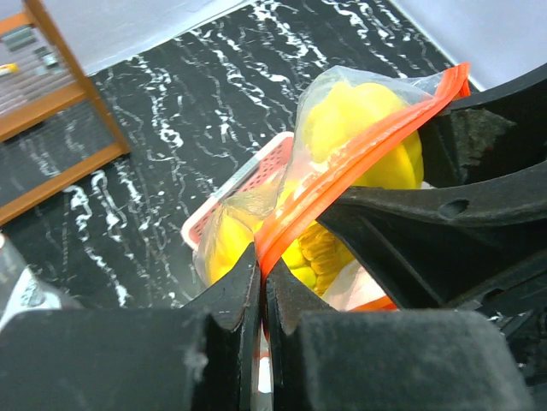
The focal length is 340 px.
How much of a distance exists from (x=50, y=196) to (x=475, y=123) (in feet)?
1.773

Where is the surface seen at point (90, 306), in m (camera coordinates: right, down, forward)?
(-0.240, 0.134, 0.450)

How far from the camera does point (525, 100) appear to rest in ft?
0.458

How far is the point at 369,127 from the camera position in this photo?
140 millimetres

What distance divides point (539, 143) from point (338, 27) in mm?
601

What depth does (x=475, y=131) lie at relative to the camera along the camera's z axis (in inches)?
6.23

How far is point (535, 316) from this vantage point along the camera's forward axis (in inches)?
19.52

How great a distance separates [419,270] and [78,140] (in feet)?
1.800

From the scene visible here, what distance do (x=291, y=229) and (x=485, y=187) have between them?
6.2 centimetres

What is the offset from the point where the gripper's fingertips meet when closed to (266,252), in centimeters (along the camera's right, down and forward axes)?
(0.1, -0.4, -3.9)

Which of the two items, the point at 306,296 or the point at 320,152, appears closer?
the point at 306,296

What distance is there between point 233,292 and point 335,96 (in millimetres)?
108

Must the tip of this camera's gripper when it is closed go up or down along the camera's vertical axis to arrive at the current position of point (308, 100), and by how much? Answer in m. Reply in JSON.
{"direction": "up", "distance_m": 0.071}

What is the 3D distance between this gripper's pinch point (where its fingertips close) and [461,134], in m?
0.112

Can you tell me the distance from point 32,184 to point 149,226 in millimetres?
190

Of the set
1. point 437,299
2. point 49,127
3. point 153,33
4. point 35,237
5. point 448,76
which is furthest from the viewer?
point 153,33

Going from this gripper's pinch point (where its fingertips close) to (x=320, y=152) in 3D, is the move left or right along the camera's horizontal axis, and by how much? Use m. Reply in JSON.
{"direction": "right", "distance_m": 0.024}

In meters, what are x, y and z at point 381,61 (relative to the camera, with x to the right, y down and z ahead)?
(0.218, -0.279, 0.634)

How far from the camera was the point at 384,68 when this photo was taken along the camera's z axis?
0.629 m

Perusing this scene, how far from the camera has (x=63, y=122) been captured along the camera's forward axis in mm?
534

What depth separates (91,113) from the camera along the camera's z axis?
0.543m

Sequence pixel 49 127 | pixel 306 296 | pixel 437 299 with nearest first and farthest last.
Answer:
pixel 306 296
pixel 437 299
pixel 49 127

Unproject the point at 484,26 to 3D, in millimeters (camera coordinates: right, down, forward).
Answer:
(404, -338, 616)

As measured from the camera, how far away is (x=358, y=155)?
0.121 metres

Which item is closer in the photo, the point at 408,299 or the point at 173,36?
the point at 408,299

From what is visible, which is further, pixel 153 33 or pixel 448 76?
pixel 153 33

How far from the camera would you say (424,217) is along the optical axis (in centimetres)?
11.3
